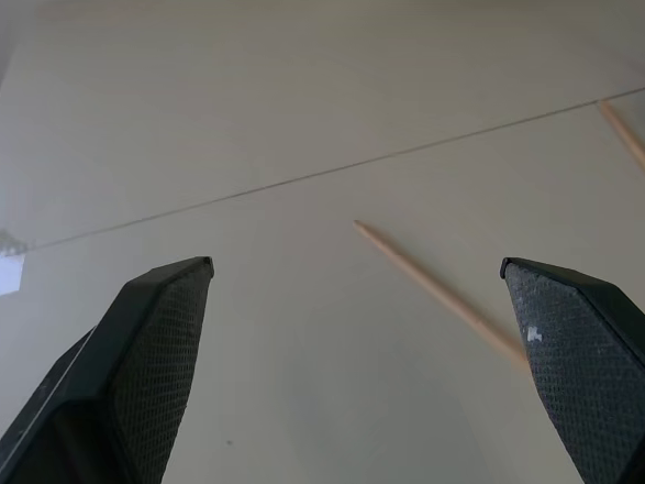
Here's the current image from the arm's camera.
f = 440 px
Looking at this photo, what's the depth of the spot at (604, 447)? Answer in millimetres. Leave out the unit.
67
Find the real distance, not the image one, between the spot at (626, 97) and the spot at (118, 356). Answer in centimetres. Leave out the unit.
35.9
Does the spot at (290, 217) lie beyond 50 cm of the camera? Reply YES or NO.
NO
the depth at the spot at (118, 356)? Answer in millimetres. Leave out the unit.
60
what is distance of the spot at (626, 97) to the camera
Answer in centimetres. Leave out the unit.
30.0
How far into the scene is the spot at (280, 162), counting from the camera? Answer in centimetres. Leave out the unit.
31.3
